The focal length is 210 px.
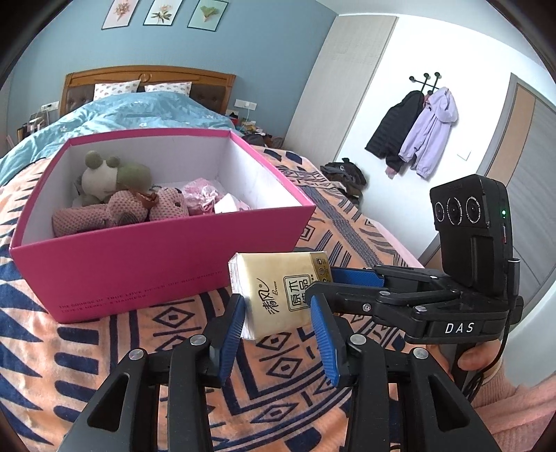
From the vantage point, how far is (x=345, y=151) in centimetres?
176.6

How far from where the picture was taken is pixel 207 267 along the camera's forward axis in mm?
193

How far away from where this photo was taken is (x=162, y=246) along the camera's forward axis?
0.14 metres

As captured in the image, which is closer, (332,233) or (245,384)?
(245,384)

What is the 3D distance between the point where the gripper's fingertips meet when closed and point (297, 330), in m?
0.12

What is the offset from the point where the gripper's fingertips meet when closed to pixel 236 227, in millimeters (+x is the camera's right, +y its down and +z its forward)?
(-36, -50, 46)

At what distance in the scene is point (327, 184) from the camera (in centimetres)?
59.2

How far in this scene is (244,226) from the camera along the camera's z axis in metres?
0.18

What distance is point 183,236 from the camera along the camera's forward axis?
5.84 inches

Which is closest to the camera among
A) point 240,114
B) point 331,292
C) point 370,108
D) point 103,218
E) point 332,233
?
point 331,292

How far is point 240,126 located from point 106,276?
224.2 centimetres

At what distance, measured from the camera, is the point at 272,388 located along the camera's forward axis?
16.7 centimetres

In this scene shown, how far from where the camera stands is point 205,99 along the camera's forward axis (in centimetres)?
160.1

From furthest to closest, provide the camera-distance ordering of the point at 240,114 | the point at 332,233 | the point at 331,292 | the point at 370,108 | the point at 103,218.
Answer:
1. the point at 240,114
2. the point at 370,108
3. the point at 332,233
4. the point at 103,218
5. the point at 331,292

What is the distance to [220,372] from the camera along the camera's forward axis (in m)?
0.07

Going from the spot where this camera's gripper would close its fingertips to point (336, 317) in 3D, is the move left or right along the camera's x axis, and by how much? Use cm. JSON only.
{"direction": "right", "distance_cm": 2.7}

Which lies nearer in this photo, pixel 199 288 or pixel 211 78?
pixel 199 288

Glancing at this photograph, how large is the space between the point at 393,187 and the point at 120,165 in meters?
1.68

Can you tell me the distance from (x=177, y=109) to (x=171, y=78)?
0.56 metres

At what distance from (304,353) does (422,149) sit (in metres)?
1.48

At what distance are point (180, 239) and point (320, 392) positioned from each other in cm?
19.2

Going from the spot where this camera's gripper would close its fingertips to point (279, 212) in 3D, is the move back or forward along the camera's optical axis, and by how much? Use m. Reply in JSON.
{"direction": "forward", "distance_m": 0.066}

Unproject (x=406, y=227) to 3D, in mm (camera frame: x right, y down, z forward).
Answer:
(947, -132, 1395)

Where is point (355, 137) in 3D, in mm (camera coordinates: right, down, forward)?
(676, -955, 1651)

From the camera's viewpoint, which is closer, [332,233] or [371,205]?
[332,233]

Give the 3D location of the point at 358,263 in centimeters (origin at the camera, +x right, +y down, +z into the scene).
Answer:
(14.0, 3.2, 36.6)

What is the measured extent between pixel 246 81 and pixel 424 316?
2.40 m
